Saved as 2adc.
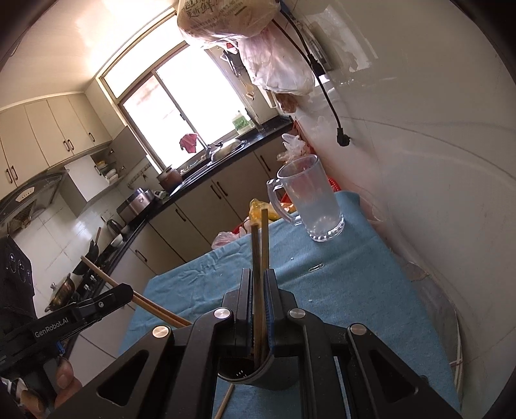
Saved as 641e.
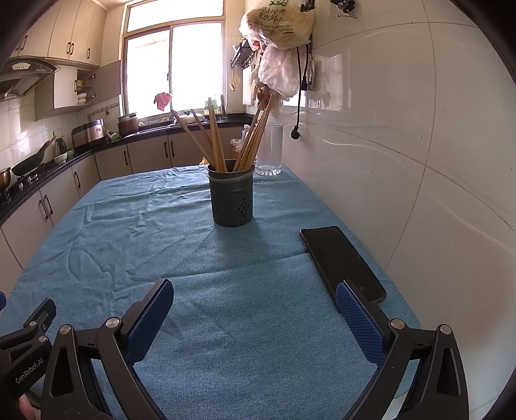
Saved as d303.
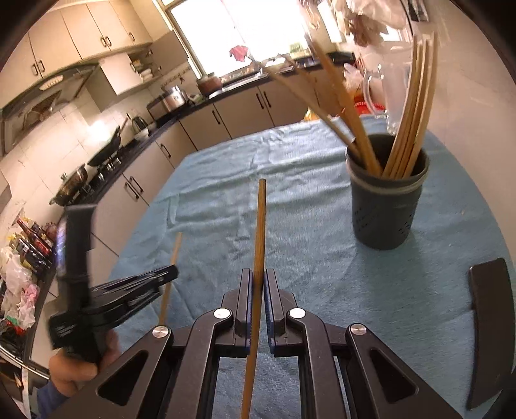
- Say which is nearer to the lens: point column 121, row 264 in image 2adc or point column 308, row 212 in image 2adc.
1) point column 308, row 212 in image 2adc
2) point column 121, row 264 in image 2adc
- 1
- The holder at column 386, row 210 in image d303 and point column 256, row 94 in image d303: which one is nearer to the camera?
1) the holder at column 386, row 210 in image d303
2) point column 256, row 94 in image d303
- 1
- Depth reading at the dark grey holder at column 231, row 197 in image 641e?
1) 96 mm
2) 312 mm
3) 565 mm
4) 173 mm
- 2
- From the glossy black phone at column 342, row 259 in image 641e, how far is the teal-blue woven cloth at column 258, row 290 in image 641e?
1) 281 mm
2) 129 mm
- 2
